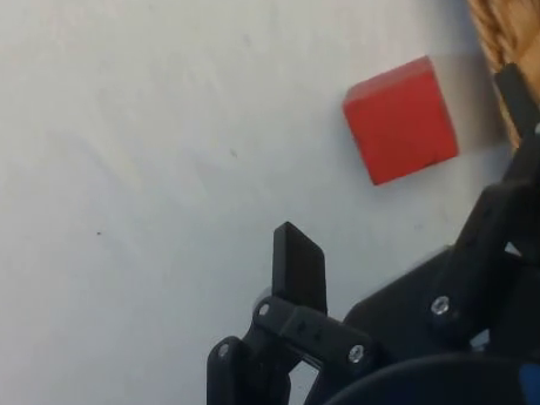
If the red cube at pixel column 397, row 110 were slid straight up to the top edge of the photo, would it still be in the right half? yes
Suppose the arm on whichever side of the frame is closer handles the red cube at pixel column 397, row 110. Is that the right-side arm? yes
